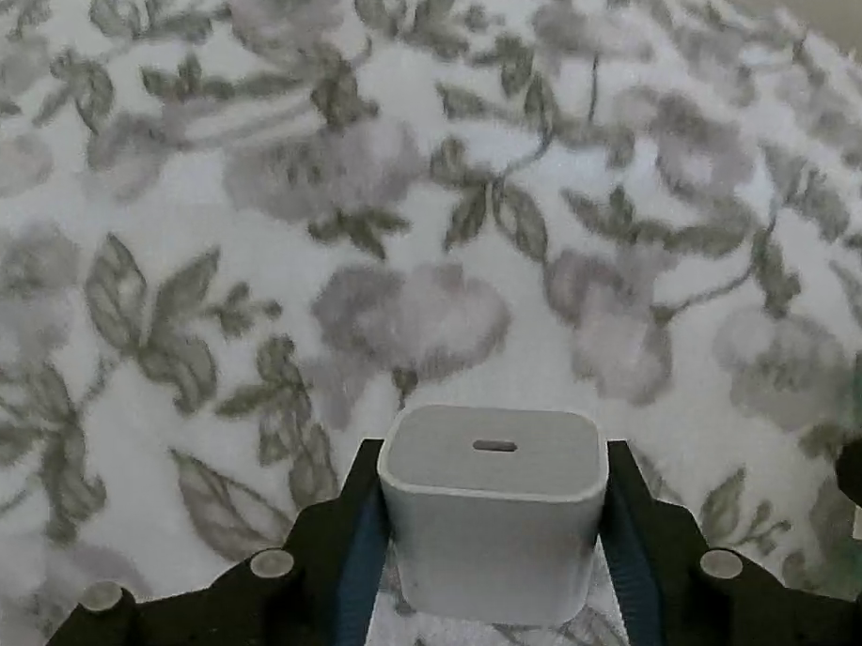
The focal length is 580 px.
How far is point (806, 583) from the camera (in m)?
0.195
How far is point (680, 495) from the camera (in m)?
0.200
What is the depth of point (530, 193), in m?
0.233
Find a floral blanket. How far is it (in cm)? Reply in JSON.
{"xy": [211, 228], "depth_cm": 20.0}
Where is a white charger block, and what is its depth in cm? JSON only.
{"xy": [493, 519], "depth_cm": 10.1}
